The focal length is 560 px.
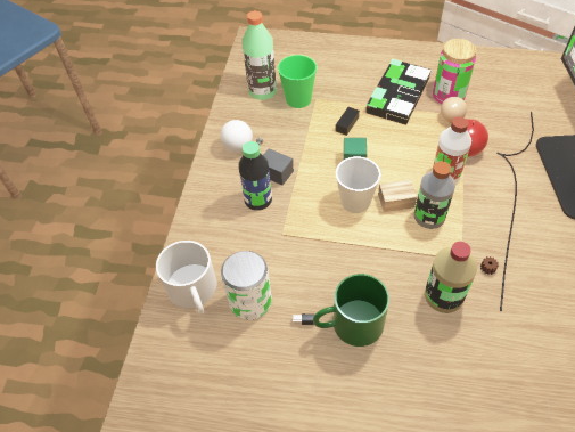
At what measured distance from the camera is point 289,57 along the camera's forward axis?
124.5 cm

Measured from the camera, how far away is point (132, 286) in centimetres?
182.0

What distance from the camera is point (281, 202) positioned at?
3.668 feet

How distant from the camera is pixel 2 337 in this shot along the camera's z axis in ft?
5.694

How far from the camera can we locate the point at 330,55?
1386 millimetres

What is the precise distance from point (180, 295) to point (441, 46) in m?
0.905

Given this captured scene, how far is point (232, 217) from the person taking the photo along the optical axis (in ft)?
3.614

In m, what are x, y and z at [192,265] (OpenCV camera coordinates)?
(-0.171, 0.089, 1.035)

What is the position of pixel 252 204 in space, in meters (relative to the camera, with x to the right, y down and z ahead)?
(-0.068, -0.022, 1.096)

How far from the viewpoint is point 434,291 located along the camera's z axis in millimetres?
925

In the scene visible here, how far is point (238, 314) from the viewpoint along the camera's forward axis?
955 mm

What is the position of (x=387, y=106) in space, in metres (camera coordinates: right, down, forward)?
(0.220, -0.239, 1.228)

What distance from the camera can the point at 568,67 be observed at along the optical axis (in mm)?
1173
